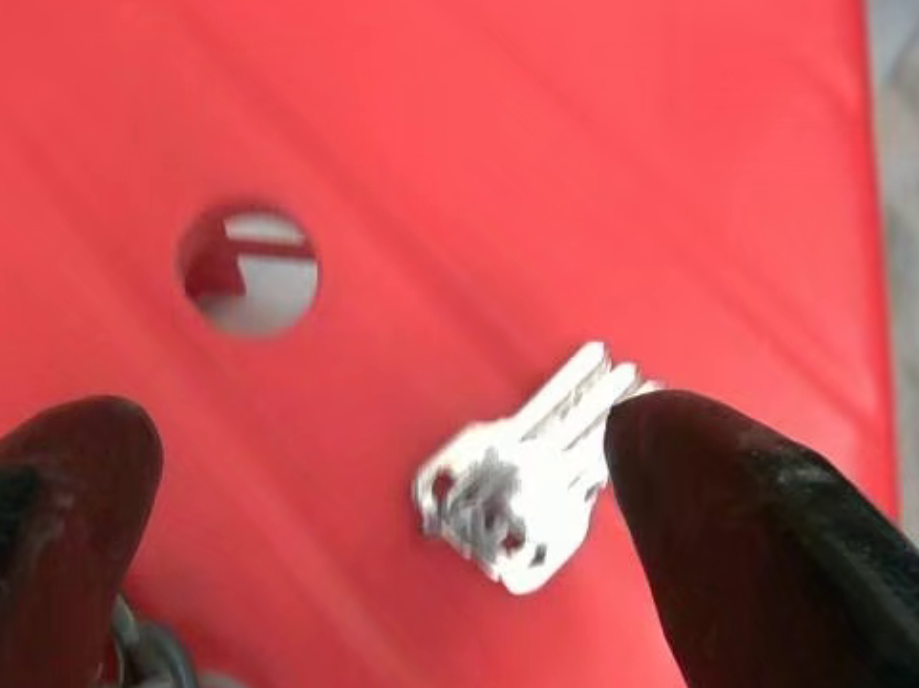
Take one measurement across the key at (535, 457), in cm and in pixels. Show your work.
True size: about 4.7 cm
Opposite edges: (465, 555), (609, 355)
Size in pixels = sqrt((609 - 465)^2 + (555 - 355)^2) = 246 px
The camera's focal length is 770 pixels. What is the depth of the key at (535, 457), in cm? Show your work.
Distance = focal length * true size / size in pixels = 770 * 4.7 / 246 = 14.7 cm
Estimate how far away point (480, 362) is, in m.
0.15
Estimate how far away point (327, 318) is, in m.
0.15
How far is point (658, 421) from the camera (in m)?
0.09
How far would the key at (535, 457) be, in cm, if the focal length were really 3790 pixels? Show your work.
Distance = focal length * true size / size in pixels = 3790 * 4.7 / 246 = 72.4 cm
